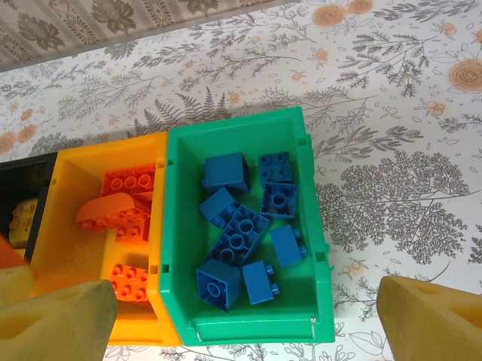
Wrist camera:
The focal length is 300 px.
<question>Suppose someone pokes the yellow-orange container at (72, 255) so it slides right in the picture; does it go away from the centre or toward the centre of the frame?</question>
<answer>toward the centre</answer>
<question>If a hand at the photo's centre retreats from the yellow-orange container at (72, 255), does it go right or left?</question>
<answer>right</answer>
